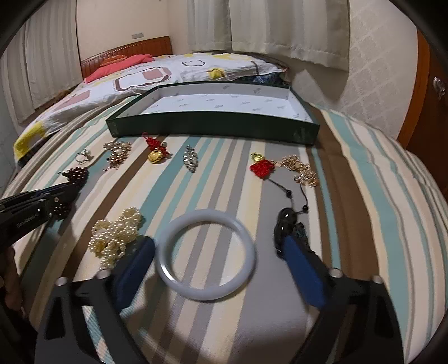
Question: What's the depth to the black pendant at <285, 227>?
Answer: 11.9 cm

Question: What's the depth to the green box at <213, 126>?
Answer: 21.3 cm

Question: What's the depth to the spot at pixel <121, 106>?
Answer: 37.0 cm

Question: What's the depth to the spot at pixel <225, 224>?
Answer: 13.1 cm

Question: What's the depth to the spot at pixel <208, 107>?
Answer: 30.0 cm

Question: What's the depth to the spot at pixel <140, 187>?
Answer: 16.3 cm

